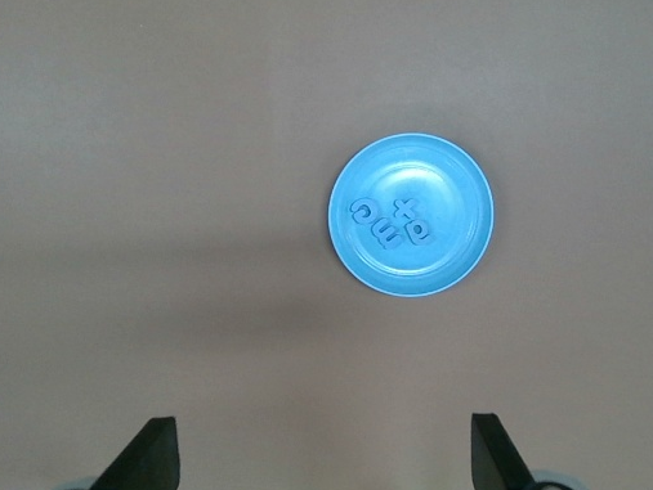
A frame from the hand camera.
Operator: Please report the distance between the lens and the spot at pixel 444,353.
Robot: Roughly 0.640 meters.
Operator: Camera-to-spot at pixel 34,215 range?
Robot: About 0.654 meters.
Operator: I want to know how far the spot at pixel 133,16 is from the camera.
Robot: 0.599 meters or so.
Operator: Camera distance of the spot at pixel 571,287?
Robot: Close to 0.612 meters.
